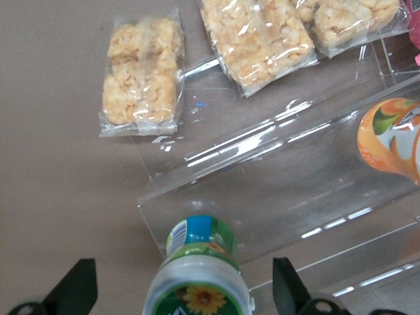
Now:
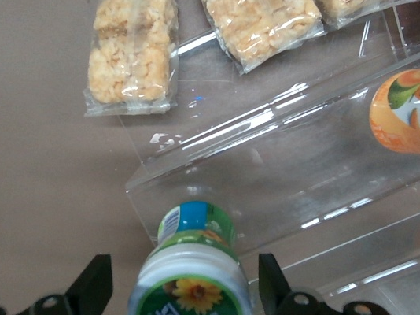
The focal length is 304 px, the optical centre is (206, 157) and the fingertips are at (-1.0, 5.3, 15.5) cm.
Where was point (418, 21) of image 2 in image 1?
[404, 48]
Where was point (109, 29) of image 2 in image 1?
[122, 57]
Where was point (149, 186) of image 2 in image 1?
[157, 201]
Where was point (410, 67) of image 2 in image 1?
[395, 95]
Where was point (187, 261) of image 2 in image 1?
[194, 271]
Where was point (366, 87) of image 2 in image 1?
[356, 111]
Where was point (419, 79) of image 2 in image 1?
[399, 109]
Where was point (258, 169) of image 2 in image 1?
[257, 185]
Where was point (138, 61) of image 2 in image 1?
[149, 86]
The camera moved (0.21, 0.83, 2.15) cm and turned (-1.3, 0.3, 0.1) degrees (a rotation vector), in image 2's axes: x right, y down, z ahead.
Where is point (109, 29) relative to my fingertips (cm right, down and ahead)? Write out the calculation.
In image 1: (122, 57)
Lens distortion: small
With the camera's turn undone = (122, 57) rotated by (1.3, -0.3, -0.1) degrees = (119, 49)
Parallax in y = 49 - 29 = 20 px
Pixels from centre = 49 - 157 = -108 px
Depth = (focal length · move down - pixels from centre · move ahead) / parallax = (304 · 0.83 - (-108) · 2.15) / 20 = (252.32 - (-232.2)) / 20 = 484.52 / 20 = 24.2 cm
Right of the camera = (x - centre x) · depth / focal length = (109 - 206) · 24.2 / 304 = -7.7 cm
Down from the camera = (y - centre y) · depth / focal length = (29 - 157) · 24.2 / 304 = -10.2 cm
Offset = (right, down, depth) - fingertips = (-7.7, -10.2, 24.2) - (-1.0, 5.3, 15.5) = (-6.7, -15.5, 8.7) cm
Would the fingertips close on that exact spot? no
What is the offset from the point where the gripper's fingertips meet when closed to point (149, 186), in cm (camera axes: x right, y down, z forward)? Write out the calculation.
In image 1: (157, 201)
Lens distortion: small
With the camera's turn undone = (157, 201) rotated by (1.3, -0.3, -0.1) degrees = (156, 194)
Parallax in y = 194 - 186 = 8 px, too small to triangulate
Depth ≈ 21.1 cm
Right of the camera = (x - centre x) · depth / focal length = (149 - 206) · 21.1 / 304 = -4.0 cm
Down from the camera = (y - centre y) · depth / focal length = (186 - 157) · 21.1 / 304 = 2.0 cm
Offset = (right, down, depth) - fingertips = (-4.0, 2.0, 21.1) - (-1.0, 5.3, 15.5) = (-3.0, -3.3, 5.6) cm
Would the fingertips close on that exact spot? no
